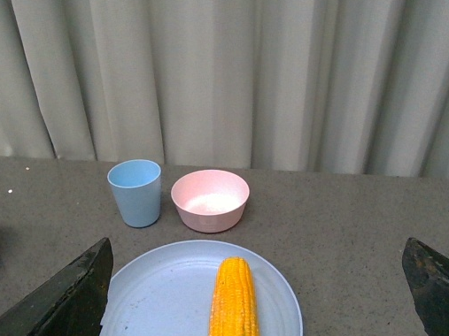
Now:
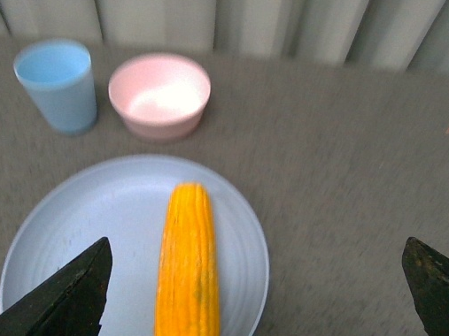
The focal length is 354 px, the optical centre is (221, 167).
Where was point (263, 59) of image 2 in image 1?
[292, 173]
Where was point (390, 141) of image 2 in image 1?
[406, 232]
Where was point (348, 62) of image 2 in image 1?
[363, 173]
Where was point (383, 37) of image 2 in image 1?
[390, 152]
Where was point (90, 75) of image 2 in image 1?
[159, 182]
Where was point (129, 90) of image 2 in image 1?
[187, 194]
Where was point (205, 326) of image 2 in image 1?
out of view
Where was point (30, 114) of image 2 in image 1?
[109, 214]
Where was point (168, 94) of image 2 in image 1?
[216, 199]
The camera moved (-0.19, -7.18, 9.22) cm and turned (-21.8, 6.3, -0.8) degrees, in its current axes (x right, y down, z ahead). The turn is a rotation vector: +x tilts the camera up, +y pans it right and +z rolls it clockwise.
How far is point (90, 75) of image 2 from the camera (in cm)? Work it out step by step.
In image 1: (159, 182)
Lens distortion: small
Without the rotation = (159, 182) rotated by (21.8, -6.3, 0.8) degrees = (113, 40)
Shift in y = 40 - 75 = -35 px
Pixels from centre = 40 - 167 = -127 px
Depth = (focal length · move down - pixels from centre · move ahead) / shift = (354 · (-7.18) - (-127) · 9.22) / (-35) = (-2541.72 - (-1170.94)) / (-35) = -1370.78 / (-35) = 39.2 cm
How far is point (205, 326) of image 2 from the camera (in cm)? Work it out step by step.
In image 1: out of view, so can't triangulate
Estimated depth ≈ 25.5 cm
